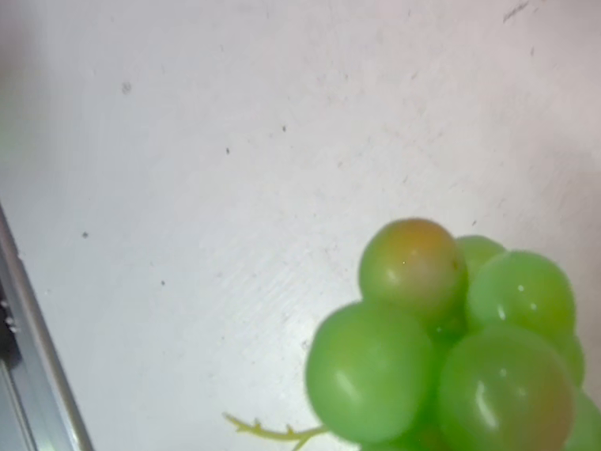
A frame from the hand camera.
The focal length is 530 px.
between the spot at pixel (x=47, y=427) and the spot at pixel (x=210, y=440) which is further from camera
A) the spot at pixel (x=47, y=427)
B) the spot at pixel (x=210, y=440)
A) the spot at pixel (x=47, y=427)

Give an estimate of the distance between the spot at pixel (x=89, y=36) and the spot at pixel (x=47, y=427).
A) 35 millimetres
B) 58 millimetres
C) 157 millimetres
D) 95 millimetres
C) 157 millimetres

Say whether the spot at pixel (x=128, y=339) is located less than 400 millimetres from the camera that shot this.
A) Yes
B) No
A) Yes

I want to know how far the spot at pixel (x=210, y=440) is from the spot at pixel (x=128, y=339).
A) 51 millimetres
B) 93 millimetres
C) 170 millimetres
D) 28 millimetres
A) 51 millimetres

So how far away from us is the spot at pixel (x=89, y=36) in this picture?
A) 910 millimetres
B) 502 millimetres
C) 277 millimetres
C) 277 millimetres

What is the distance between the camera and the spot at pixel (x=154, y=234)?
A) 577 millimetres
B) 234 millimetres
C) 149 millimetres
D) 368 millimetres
B) 234 millimetres

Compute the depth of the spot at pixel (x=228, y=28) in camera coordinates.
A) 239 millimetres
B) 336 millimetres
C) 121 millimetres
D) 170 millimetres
A) 239 millimetres

